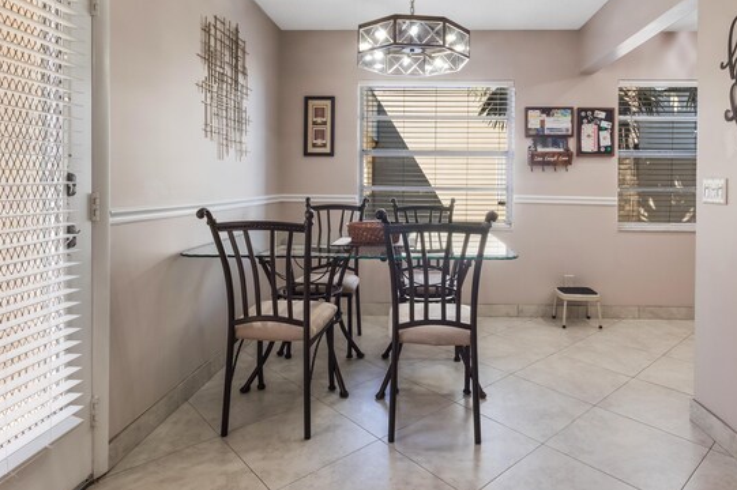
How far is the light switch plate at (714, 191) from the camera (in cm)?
197.0
